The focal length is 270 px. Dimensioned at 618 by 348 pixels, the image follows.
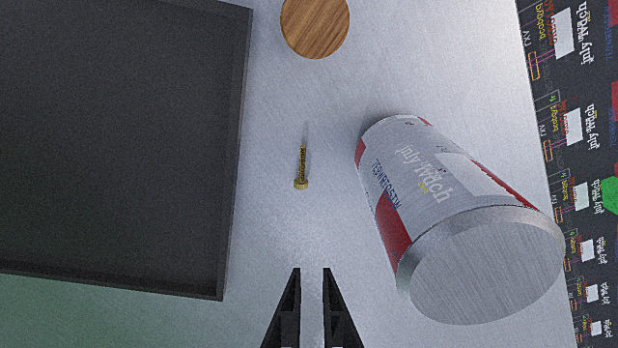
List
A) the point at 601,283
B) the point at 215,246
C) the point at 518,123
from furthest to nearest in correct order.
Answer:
the point at 601,283 > the point at 215,246 > the point at 518,123

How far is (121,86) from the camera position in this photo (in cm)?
18.7

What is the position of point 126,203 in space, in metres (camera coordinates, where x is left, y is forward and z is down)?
(0.156, 0.233, 0.025)

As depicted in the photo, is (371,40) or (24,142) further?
(24,142)

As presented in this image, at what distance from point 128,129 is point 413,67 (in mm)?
209

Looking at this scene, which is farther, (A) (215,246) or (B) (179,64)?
(A) (215,246)

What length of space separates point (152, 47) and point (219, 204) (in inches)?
4.90

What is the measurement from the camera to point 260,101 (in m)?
0.195

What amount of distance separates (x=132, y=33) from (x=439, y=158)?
0.643 ft

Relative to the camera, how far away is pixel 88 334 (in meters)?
0.326

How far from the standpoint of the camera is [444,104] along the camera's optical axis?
19.7 cm

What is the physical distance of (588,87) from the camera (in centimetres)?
95.3

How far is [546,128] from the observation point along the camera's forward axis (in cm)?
102.3

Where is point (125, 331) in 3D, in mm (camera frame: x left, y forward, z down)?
(218, 323, 186)

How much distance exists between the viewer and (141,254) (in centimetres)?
26.1

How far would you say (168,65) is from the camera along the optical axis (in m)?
0.180

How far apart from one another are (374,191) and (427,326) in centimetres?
26.1
